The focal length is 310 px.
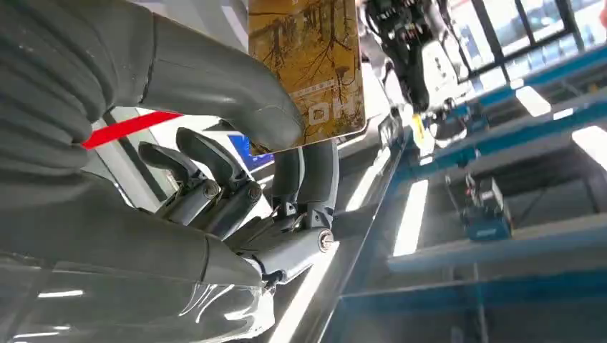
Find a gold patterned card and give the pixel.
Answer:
[308,64]

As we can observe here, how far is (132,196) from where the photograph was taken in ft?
12.421

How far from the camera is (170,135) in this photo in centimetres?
330.2
